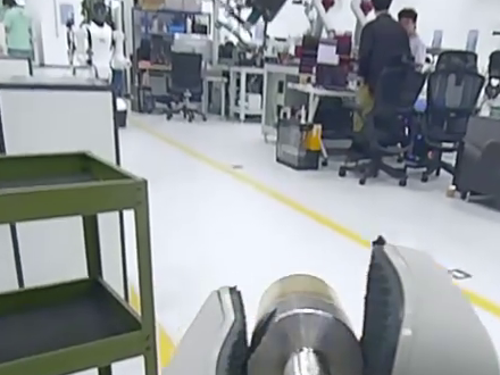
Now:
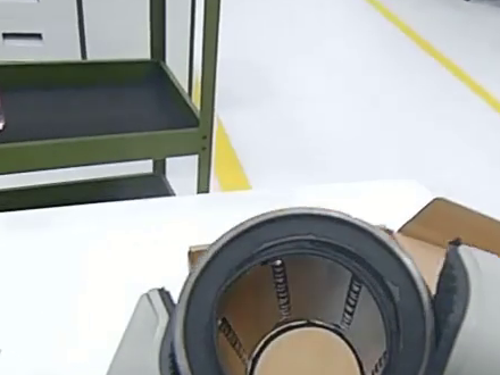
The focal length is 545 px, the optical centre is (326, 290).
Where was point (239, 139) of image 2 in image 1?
[178, 338]
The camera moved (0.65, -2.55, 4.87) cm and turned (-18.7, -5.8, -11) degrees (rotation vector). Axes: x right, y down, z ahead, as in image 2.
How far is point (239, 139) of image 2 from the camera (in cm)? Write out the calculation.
Same point in image 1: (178, 338)
Lens distortion: small
Corrected for the turn = (178, 338) rotated by (18.7, 5.8, 11) degrees = (243, 135)
Disparity in x = 243 − 239 = 4 px, too small to triangulate
Depth ≈ 184.9 cm
